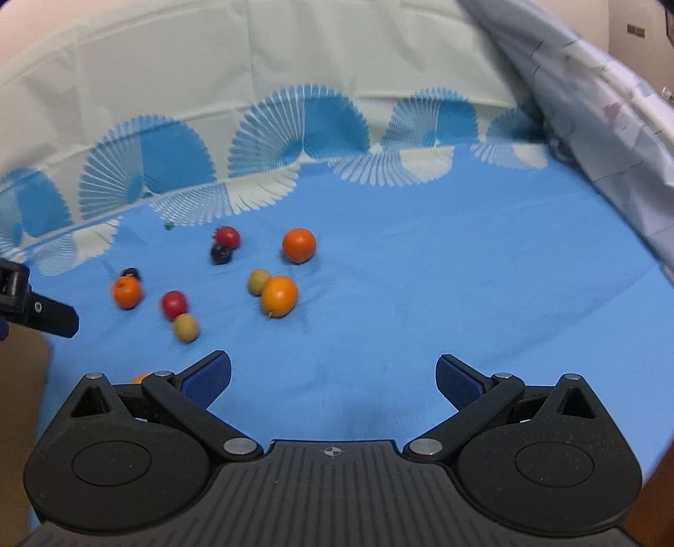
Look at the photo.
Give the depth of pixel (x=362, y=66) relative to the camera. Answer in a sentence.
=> The camera sees pixel (x=362, y=66) at a depth of 49.3 centimeters.
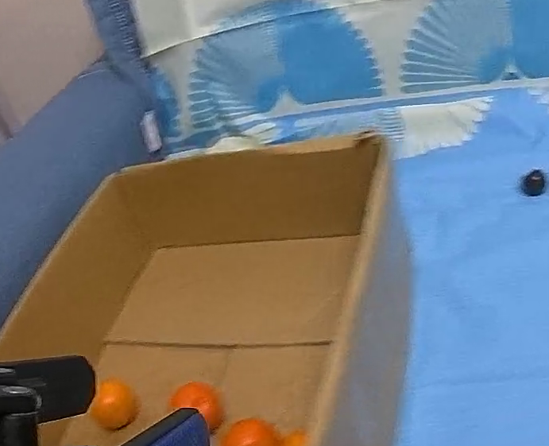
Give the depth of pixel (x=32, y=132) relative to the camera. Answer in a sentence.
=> The camera sees pixel (x=32, y=132) at a depth of 73.1 centimeters.
